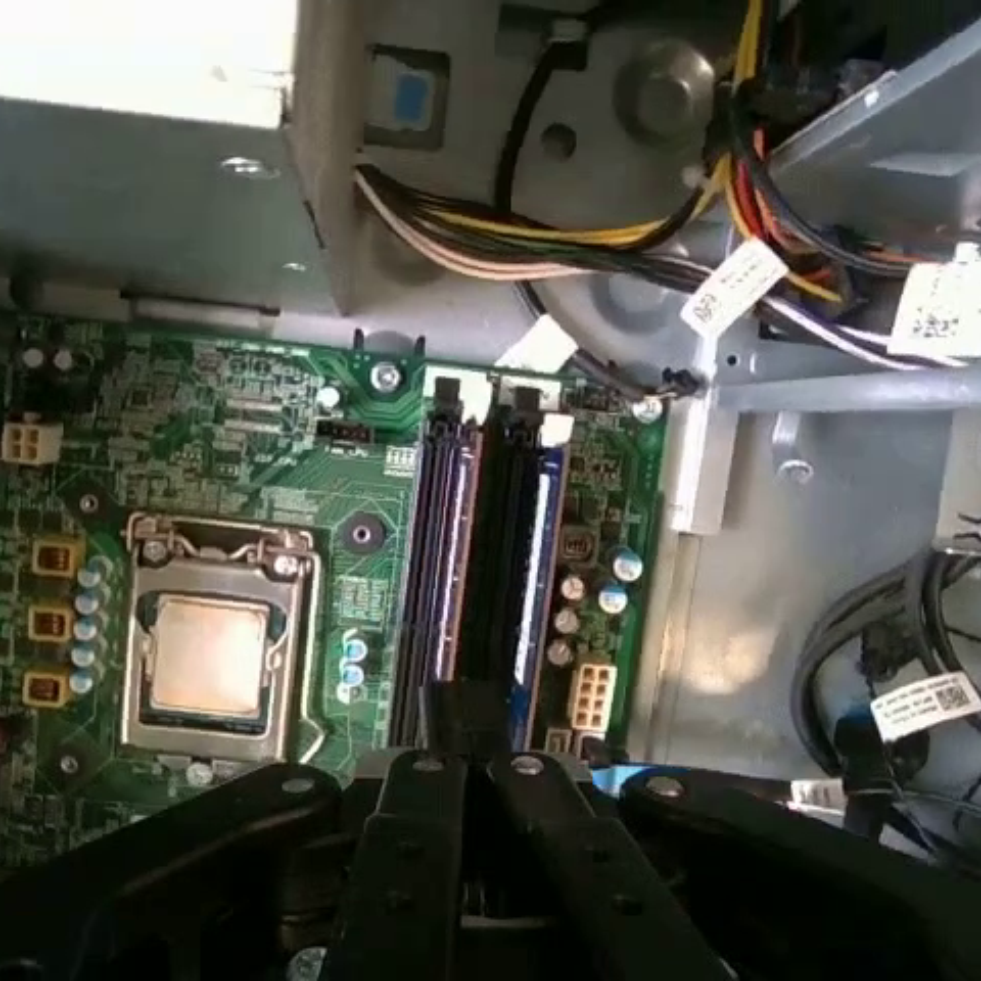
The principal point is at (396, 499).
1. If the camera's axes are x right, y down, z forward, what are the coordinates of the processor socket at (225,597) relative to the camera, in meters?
(-0.047, 0.027, 0.220)
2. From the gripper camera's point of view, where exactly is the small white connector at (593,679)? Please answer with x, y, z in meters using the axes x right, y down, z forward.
(0.053, 0.049, 0.218)
